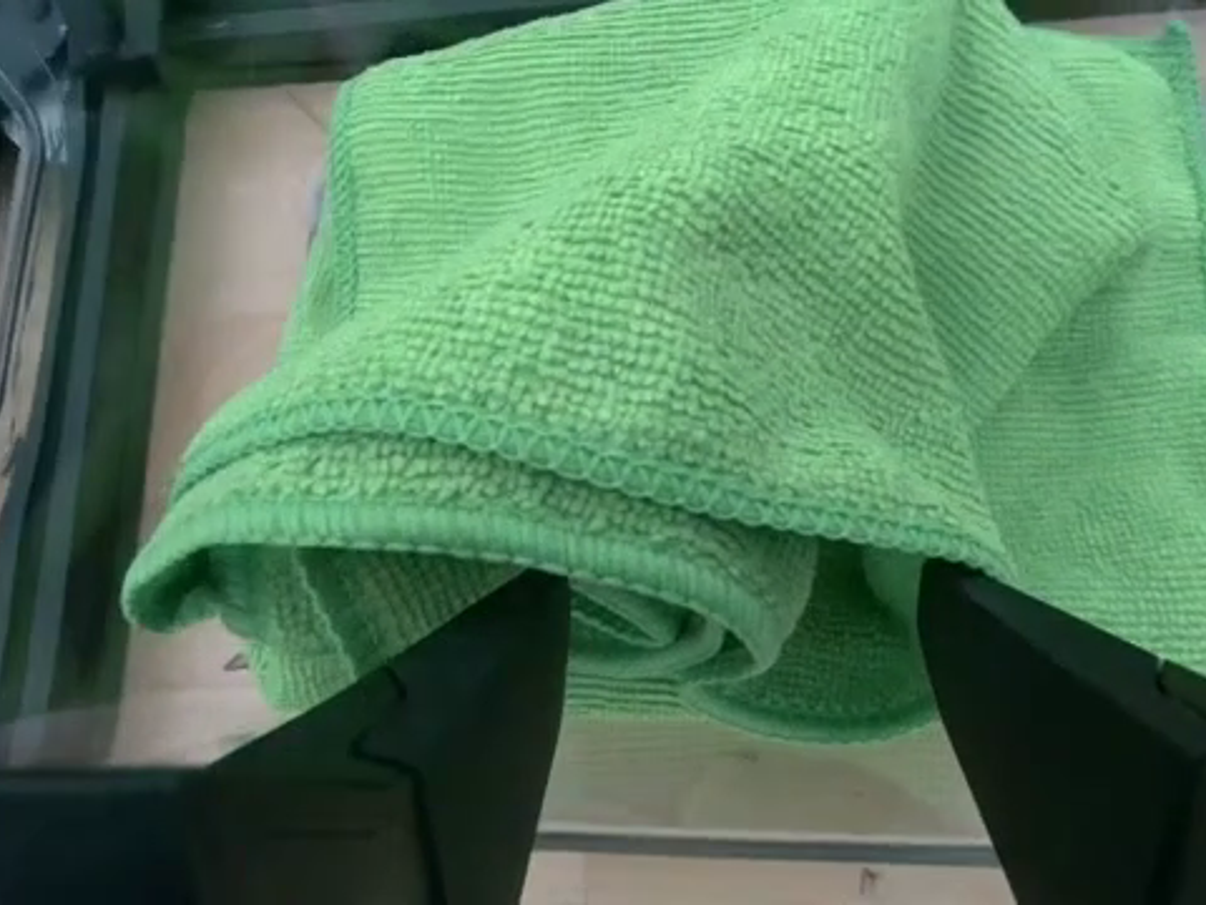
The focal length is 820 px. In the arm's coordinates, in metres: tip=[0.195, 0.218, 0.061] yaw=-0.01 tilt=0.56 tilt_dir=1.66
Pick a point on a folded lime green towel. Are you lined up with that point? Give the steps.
Folded lime green towel: at (742, 353)
Where the gripper would land: (749, 602)
Offset right in the picture: about 0.000 m
Offset up in the picture: about 0.028 m
Picture right, in the arm's axes = (cos(yaw), sin(yaw)) = (cos(-0.01), sin(-0.01)) = (1.000, -0.010)
Picture up, in the arm's axes = (-sin(yaw), cos(yaw)) = (0.010, 1.000)
Move = offset right * picture right + offset up * picture up = 0.000 * (1.000, -0.010) + 0.028 * (0.010, 1.000) = (0.000, 0.028) m
New position = tip + move = (0.195, 0.218) + (0.000, 0.028) = (0.195, 0.246) m
Length of the move = sqrt(0.000^2 + 0.028^2) = 0.028 m
Lined up (within 0.02 m)? 0.028 >= 0.02, so no
